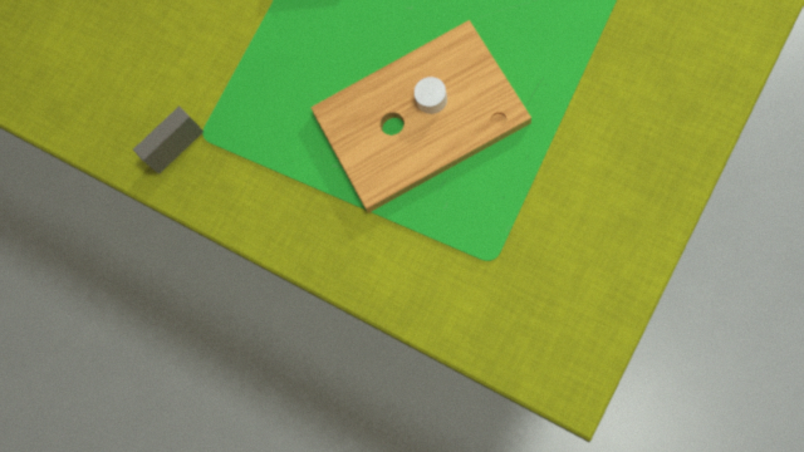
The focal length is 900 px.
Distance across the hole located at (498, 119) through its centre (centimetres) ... 1.3 centimetres
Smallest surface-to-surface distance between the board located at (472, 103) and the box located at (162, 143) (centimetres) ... 9.5 centimetres
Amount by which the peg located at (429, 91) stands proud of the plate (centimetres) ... 1.6 centimetres
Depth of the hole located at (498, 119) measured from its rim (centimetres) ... 0.4 centimetres
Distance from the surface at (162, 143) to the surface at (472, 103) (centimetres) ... 25.3 centimetres
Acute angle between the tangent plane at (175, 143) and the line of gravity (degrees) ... 0 deg
